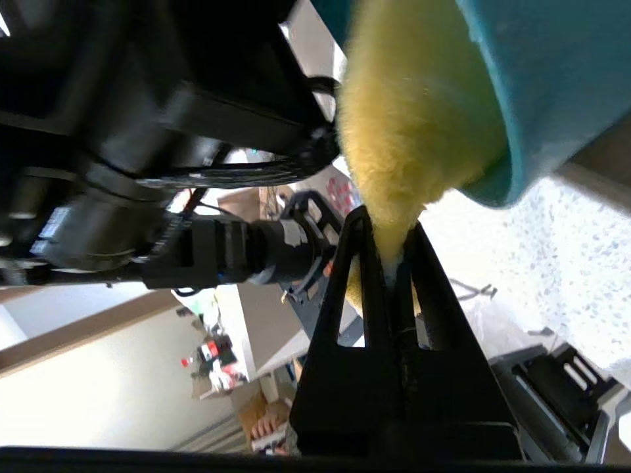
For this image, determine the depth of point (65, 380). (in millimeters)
3247 mm from the camera.
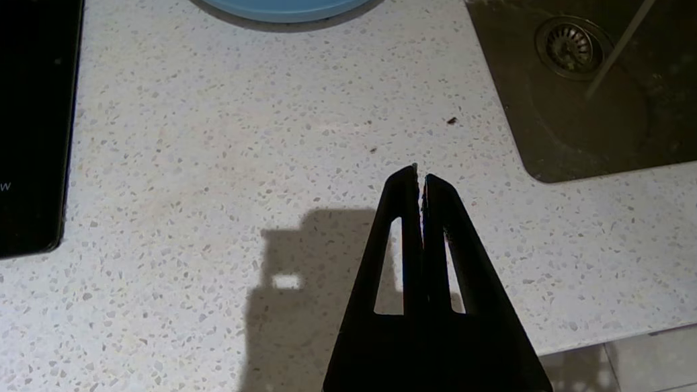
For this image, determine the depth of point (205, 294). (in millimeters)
235 mm from the camera.
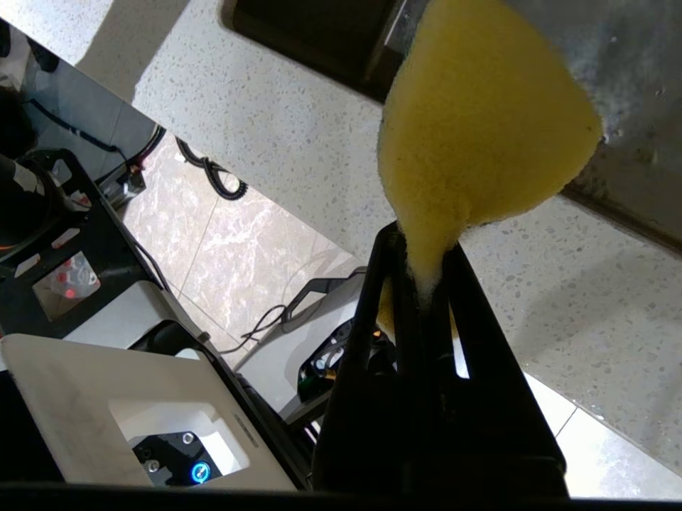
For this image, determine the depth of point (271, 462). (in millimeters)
408 mm from the camera.
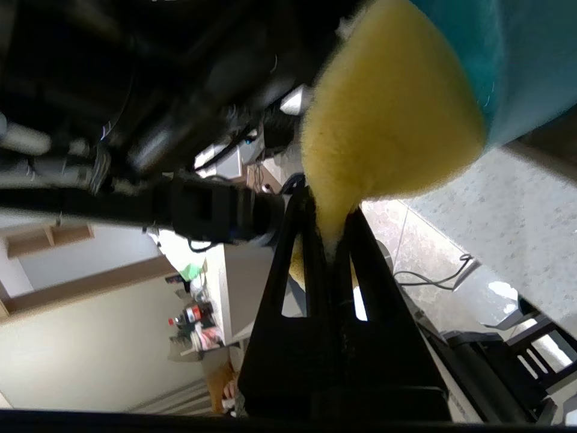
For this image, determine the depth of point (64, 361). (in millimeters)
3363 mm from the camera.
